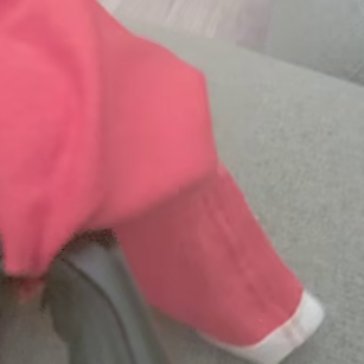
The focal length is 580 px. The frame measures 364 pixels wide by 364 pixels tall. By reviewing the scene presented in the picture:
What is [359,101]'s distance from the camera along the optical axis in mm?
371

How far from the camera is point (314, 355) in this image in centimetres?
23.3

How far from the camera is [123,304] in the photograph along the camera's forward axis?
7.5 cm

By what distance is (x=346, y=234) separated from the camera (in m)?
0.281

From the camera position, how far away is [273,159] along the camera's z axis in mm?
308

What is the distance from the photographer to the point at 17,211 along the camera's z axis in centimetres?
7.9

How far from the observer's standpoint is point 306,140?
1.069 ft

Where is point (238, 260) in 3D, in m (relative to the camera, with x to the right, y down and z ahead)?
(0.017, 0.025, 0.201)

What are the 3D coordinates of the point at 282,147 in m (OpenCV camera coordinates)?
(0.049, -0.018, 0.316)

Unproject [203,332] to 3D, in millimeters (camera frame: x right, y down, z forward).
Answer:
(6, 50, 211)

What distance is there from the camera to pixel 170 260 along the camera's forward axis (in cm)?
18.6

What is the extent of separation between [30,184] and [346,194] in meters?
0.238

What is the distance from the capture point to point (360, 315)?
25.0 centimetres
